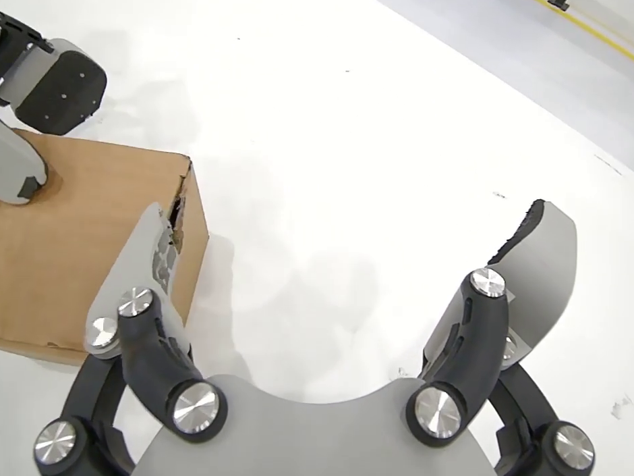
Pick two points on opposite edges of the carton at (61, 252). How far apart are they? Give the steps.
Real size ≈ 8.5 cm
Opposite edges: (46, 359), (79, 139)
Size in the image = sqrt((79 - 46)^2 + (359 - 139)^2) = 222 px
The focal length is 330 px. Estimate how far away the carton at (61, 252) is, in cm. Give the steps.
Depth = focal length * real size / size in the image = 330 * 8.5 / 222 = 12.6 cm
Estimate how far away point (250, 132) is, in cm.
25.6
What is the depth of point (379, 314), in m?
0.198
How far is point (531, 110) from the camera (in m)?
0.329
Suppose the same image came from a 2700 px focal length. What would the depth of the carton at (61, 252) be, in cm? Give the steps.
Depth = focal length * real size / size in the image = 2700 * 8.5 / 222 = 103.4 cm
